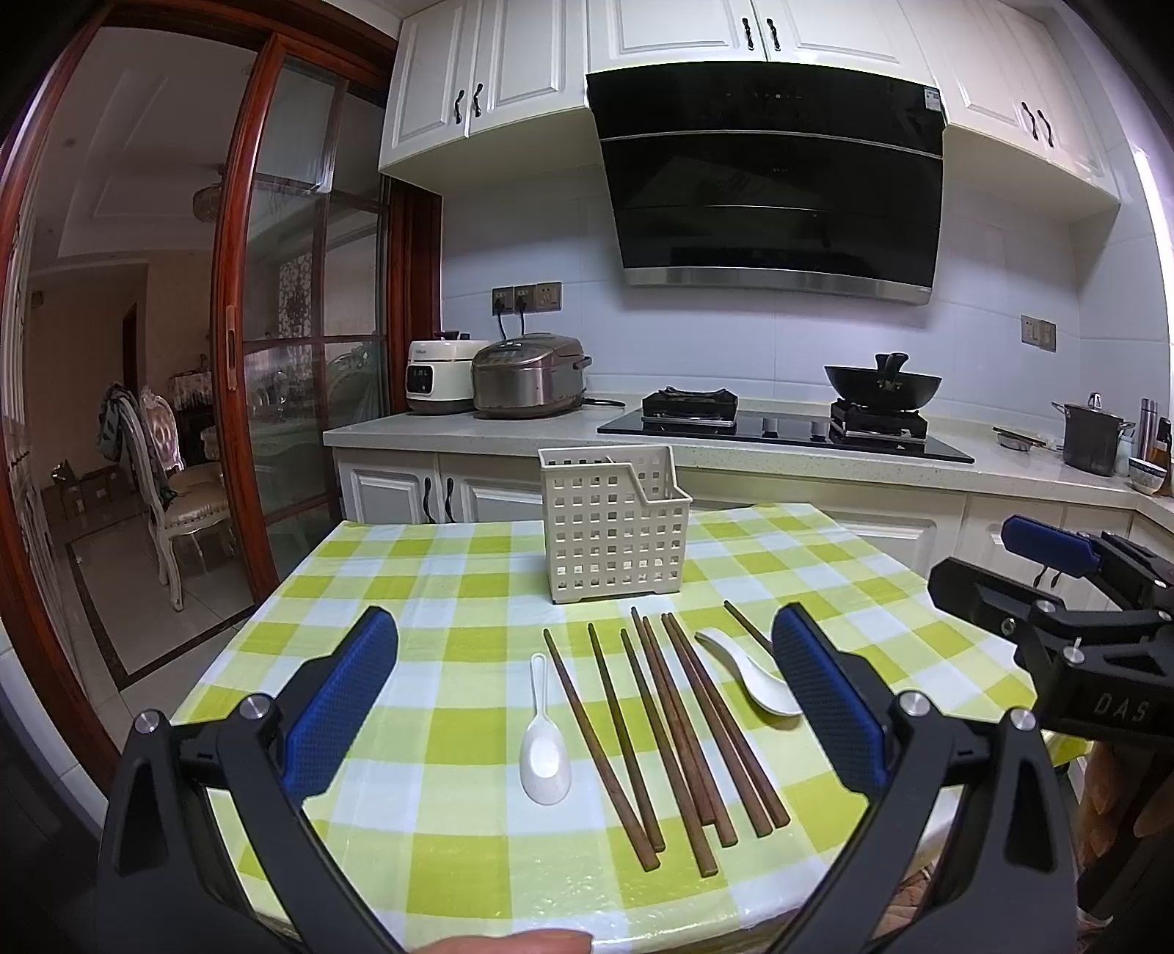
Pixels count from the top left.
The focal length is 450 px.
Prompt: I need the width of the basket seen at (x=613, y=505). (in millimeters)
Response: 143 millimeters

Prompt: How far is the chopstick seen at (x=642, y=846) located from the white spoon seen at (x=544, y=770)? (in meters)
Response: 0.077 meters

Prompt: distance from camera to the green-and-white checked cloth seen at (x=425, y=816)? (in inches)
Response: 8.1 inches

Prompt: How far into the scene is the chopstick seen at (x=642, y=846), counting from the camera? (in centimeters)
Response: 19.0 centimeters

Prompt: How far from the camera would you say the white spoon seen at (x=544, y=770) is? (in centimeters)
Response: 23.5 centimeters

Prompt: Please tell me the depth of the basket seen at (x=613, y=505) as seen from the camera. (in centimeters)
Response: 43.5 centimeters

